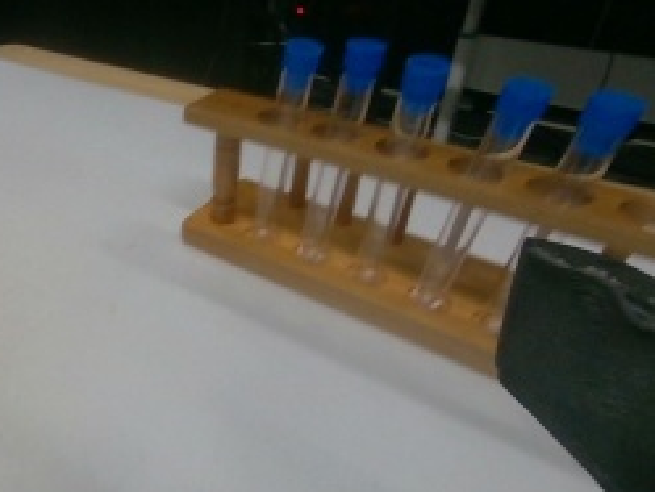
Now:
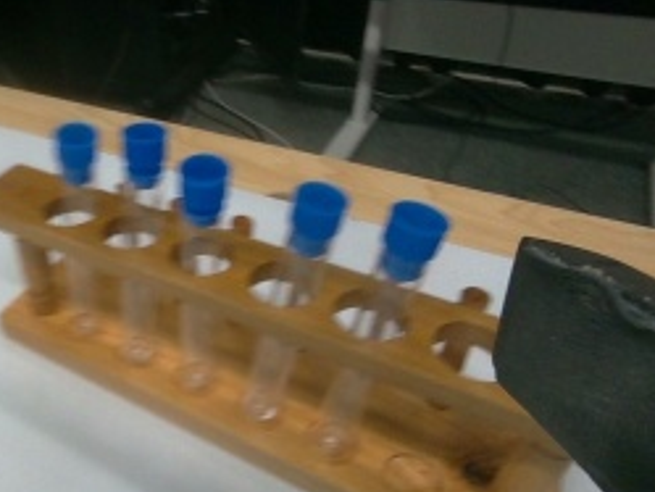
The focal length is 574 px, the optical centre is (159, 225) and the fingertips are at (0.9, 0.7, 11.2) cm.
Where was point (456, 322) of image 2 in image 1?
[635, 201]
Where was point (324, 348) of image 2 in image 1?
[522, 210]
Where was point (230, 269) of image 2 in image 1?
[428, 160]
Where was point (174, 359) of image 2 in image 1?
[347, 261]
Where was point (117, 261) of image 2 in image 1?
[329, 150]
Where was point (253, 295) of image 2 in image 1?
[455, 175]
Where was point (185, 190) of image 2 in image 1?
[405, 84]
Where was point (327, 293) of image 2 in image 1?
[517, 178]
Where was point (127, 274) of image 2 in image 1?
[338, 161]
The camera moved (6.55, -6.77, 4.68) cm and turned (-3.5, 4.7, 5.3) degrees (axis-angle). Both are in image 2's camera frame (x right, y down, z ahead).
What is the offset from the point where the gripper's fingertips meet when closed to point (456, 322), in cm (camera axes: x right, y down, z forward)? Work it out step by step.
In image 1: (635, 201)
Lens distortion: small
Without the rotation = (635, 201) rotated by (3.5, -4.7, -5.3) degrees = (558, 129)
Parallax in y = 129 - 322 = -193 px
Pixels from centre = 129 - 225 = -96 px
Depth = (focal length × move down - pixels from centre × move ahead) / parallax = (574 × (-6.77) - (-96) × 4.68) / (-193) = (-3885.98 - (-449.28)) / (-193) = -3436.7 / (-193) = 17.8 cm
Right of the camera = (x - centre x) × depth / focal length = (456 - 159) × 17.8 / 574 = 9.2 cm
Down from the camera = (y - centre y) × depth / focal length = (322 - 225) × 17.8 / 574 = 3.0 cm
Offset = (right, down, depth) - fingertips = (9.2, 3.0, 17.8) - (0.9, 0.7, 11.2) = (8.3, 2.3, 6.6) cm
Is that point where the fingertips would close? no
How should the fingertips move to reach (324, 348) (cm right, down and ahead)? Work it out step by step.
In image 1: (522, 210)
Lens distortion: small
Without the rotation = (522, 210) rotated by (3.5, -4.7, -5.3) degrees = (457, 146)
Parallax in y = 146 - 348 = -202 px
Pixels from centre = 146 - 225 = -79 px
Depth = (focal length × move down - pixels from centre × move ahead) / parallax = (574 × (-6.77) - (-79) × 4.68) / (-202) = (-3885.98 - (-369.72)) / (-202) = -3516.26 / (-202) = 17.4 cm
Right of the camera = (x - centre x) × depth / focal length = (324 - 159) × 17.4 / 574 = 5.0 cm
Down from the camera = (y - centre y) × depth / focal length = (348 - 225) × 17.4 / 574 = 3.7 cm
Offset = (right, down, depth) - fingertips = (5.0, 3.7, 17.4) - (0.9, 0.7, 11.2) = (4.1, 3.0, 6.2) cm
Is that point where the fingertips would close? no
